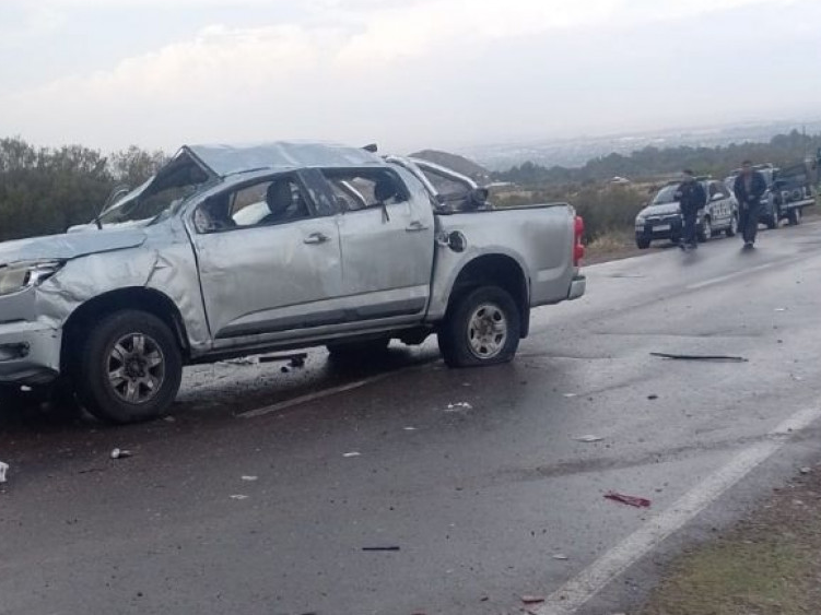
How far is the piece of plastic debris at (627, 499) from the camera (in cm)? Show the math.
Edge pixels: (603, 494), (651, 505)
True size: about 25.2 cm
Size in the image = sqrt((651 - 603)^2 + (505 - 494)^2) = 49 px
Focal length: about 1280 px
Depth = focal length * true size / size in the image = 1280 * 25.2 / 49 = 658.3 cm
